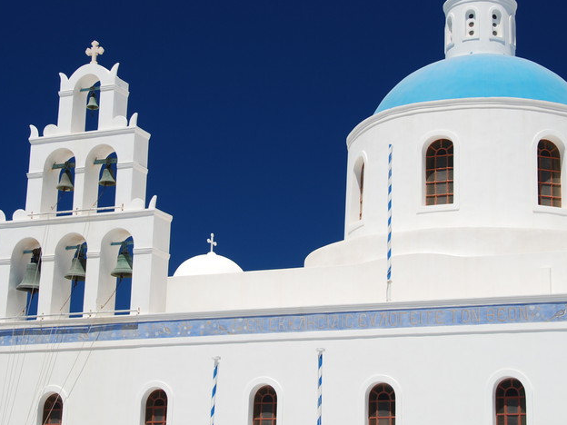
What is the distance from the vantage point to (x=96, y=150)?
19541mm

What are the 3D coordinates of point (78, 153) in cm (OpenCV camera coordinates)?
(-375, -108, 1955)

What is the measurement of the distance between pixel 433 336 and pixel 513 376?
53.3 inches

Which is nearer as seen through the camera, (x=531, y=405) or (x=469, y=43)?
(x=531, y=405)

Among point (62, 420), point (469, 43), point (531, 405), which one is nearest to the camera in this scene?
point (531, 405)

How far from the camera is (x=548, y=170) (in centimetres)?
1914

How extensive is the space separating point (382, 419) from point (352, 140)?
6.83 metres

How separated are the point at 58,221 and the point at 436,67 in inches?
309

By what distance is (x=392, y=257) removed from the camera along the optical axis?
58.5 feet

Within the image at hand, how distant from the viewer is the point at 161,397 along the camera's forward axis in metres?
17.7

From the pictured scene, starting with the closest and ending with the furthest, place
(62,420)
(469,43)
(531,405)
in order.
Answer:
(531,405) < (62,420) < (469,43)

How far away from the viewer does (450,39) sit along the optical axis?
22.4 m

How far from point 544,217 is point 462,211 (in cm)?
143

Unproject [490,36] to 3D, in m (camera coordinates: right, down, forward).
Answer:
(4.29, -3.65, 21.91)

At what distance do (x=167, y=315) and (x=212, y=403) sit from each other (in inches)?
66.1

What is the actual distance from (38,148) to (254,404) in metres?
6.55

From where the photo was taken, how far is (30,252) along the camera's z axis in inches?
779

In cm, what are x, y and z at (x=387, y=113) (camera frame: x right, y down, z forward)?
(196, -188, 1999)

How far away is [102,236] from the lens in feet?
61.9

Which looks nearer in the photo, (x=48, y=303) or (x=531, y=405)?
(x=531, y=405)

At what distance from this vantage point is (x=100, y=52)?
20.3m

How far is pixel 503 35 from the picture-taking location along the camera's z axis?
22071mm

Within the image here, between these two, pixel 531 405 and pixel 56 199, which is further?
pixel 56 199
